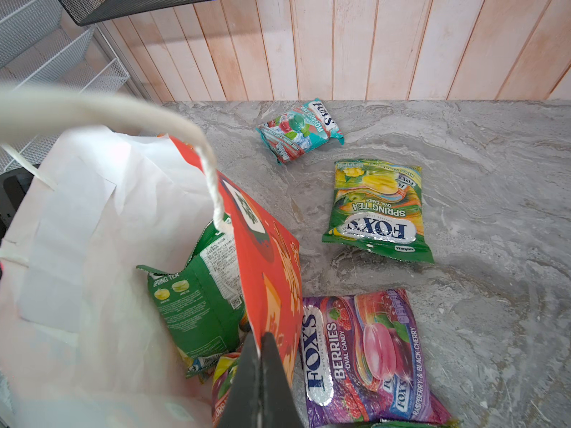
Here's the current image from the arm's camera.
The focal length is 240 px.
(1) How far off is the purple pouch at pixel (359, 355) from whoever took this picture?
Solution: around 278 mm
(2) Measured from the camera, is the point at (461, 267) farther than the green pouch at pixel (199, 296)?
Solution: yes
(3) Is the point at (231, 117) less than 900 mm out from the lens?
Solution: yes
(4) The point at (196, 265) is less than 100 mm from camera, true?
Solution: no
